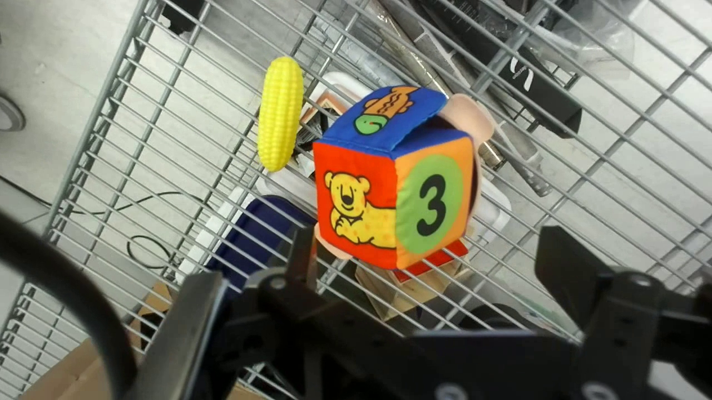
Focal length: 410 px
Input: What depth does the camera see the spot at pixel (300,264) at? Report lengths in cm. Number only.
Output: 12.5
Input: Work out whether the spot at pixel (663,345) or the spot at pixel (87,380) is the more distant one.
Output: spot at pixel (87,380)
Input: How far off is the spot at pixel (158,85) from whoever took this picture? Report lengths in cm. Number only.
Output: 105.4
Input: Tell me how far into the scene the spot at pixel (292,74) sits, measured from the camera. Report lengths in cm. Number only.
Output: 31.7
